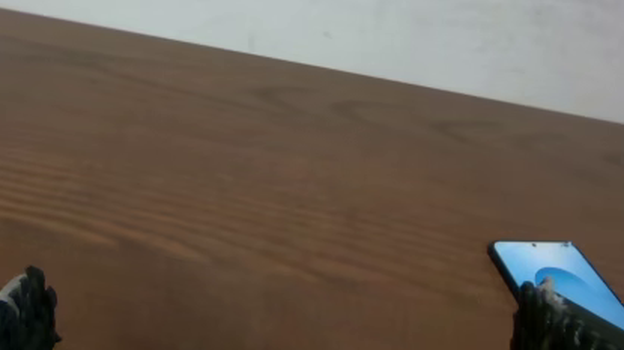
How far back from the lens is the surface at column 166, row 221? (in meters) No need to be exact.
0.34
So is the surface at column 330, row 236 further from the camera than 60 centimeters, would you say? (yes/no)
No
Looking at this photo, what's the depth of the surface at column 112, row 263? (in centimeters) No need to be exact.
30
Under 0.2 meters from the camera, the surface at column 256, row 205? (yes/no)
No
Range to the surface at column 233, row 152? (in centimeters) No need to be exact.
43
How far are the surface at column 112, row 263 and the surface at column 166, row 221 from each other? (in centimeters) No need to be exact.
5
